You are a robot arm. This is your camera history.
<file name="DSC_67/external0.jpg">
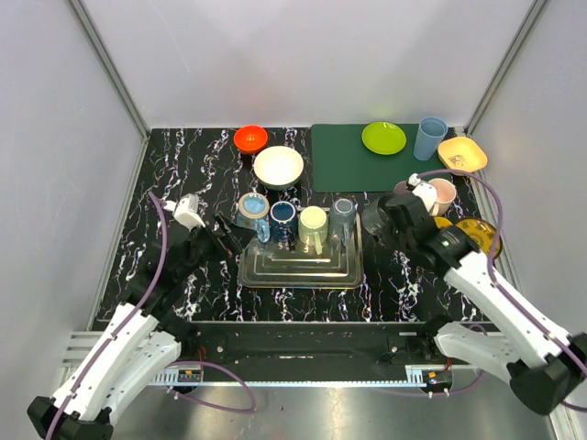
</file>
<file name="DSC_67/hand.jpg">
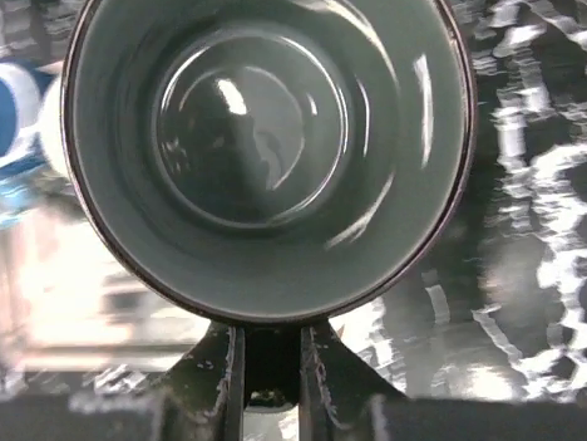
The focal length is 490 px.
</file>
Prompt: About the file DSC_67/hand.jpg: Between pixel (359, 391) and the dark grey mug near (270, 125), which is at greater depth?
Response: dark grey mug near (270, 125)

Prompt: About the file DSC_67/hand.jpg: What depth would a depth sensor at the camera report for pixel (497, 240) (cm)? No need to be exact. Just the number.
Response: 31

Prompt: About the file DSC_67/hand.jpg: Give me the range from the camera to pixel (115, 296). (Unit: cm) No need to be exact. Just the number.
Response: 40

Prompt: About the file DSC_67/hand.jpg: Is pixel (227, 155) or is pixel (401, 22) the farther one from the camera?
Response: pixel (227, 155)

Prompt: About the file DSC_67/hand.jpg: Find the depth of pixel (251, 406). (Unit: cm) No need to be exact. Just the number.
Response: 12

